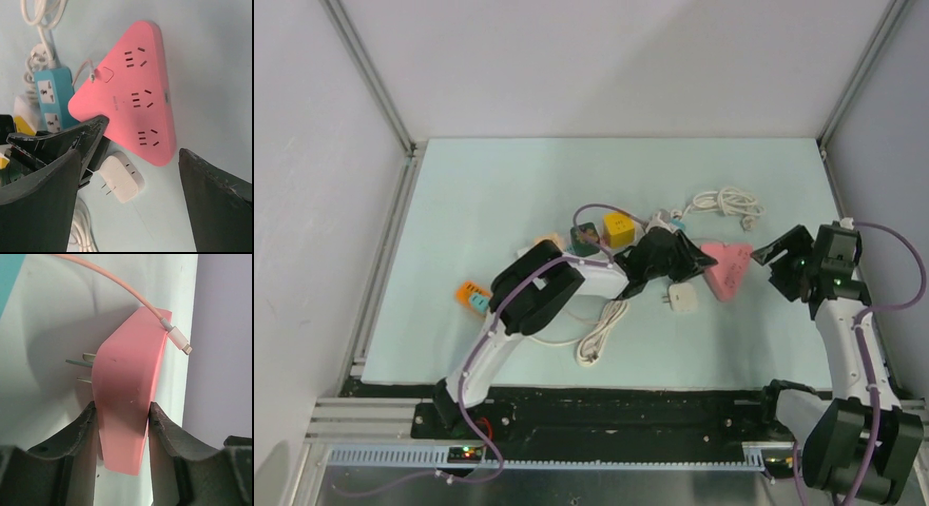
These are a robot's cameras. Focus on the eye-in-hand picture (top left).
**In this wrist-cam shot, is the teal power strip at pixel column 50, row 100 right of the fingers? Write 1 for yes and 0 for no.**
0

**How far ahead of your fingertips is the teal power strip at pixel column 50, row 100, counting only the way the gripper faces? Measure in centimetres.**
16.2 centimetres

